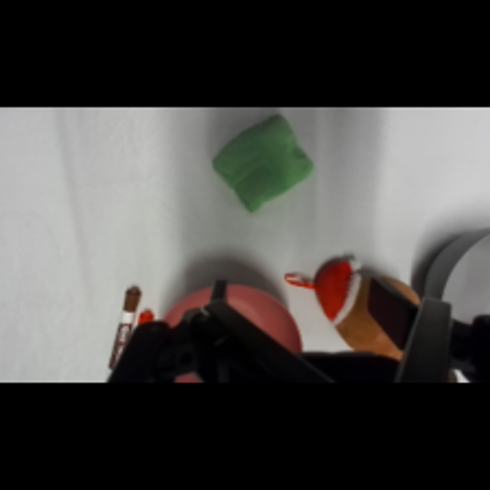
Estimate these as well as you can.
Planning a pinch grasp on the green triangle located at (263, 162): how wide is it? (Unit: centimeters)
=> 9.6 cm.
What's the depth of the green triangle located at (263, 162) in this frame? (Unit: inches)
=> 11.2 in.
